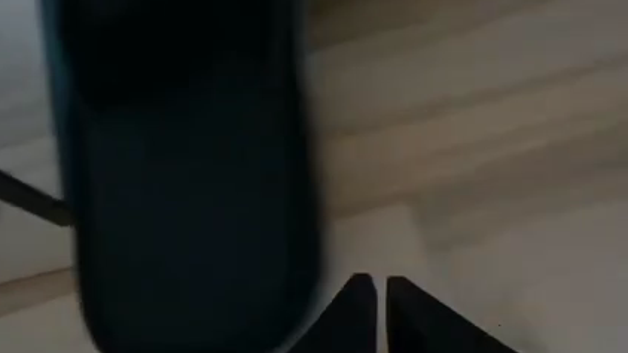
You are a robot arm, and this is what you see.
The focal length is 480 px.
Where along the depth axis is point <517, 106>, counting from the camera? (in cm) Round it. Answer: roughly 18cm
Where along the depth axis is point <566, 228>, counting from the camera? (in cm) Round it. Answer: roughly 16cm
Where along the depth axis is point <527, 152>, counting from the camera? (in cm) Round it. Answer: roughly 17cm
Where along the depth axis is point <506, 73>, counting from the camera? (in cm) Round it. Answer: roughly 18cm
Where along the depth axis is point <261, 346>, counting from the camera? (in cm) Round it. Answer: roughly 16cm
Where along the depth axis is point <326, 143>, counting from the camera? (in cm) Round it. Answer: roughly 18cm
